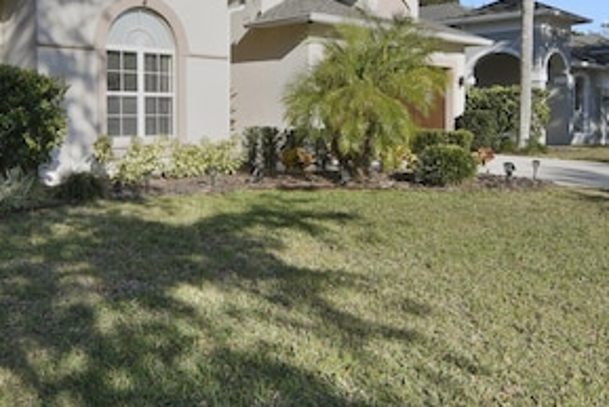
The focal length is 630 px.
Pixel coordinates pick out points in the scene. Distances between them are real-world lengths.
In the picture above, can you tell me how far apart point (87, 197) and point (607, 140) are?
2597 centimetres

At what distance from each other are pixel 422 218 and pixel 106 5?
7.20m

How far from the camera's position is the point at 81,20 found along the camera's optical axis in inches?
442

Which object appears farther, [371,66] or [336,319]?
[371,66]

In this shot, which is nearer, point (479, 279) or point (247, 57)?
point (479, 279)

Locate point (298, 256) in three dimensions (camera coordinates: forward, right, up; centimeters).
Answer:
(716, -10, -56)

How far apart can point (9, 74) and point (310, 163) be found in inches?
277

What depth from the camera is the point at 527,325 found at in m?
5.26

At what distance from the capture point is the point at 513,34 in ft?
79.3

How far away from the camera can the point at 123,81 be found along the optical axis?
1219 cm

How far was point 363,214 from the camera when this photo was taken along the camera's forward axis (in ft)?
31.6

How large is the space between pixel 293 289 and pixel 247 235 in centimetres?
221

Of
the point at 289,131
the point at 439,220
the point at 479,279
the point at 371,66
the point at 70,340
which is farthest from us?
the point at 289,131

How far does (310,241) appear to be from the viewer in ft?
25.8

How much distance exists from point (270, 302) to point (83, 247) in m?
2.72

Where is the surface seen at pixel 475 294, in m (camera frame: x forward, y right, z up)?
(6.01, 1.54, -0.79)

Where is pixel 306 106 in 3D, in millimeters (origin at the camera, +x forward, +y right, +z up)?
(11573, 12, 1837)

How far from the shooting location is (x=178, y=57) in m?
12.9

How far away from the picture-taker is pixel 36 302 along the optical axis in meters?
5.32

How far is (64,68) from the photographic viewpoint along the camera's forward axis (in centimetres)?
1111

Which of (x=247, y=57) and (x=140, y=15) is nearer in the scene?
(x=140, y=15)

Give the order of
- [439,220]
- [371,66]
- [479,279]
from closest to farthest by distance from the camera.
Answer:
[479,279] → [439,220] → [371,66]

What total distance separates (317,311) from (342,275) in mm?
1098
